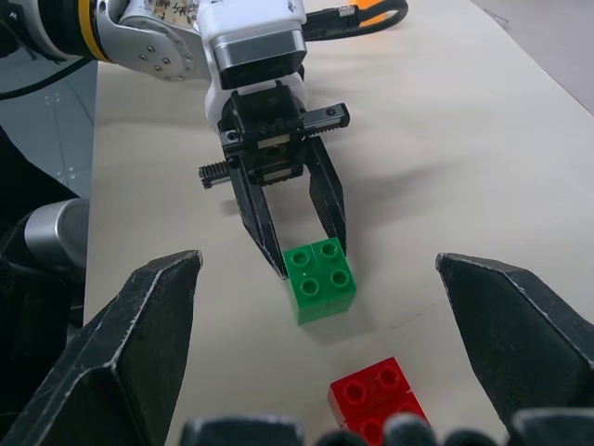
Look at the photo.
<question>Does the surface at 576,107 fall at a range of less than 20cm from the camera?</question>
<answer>no</answer>
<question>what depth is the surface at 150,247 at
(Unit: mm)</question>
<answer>232mm</answer>
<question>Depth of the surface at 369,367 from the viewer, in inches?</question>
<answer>6in</answer>
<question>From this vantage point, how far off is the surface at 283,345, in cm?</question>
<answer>20cm</answer>
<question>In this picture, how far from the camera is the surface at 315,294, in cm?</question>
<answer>17cm</answer>
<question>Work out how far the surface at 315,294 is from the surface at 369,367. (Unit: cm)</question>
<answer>4cm</answer>
